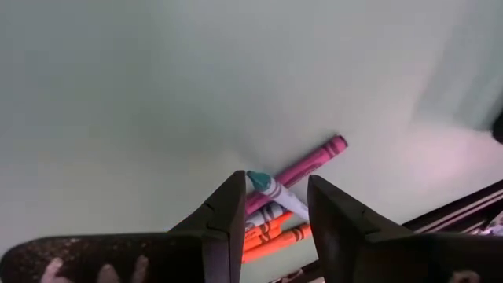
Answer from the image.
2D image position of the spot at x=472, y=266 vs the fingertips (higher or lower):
lower
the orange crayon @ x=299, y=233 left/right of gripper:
right
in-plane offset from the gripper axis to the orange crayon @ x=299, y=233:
right by 0.8 inches, down by 2.5 inches
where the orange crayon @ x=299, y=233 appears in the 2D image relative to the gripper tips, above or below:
below
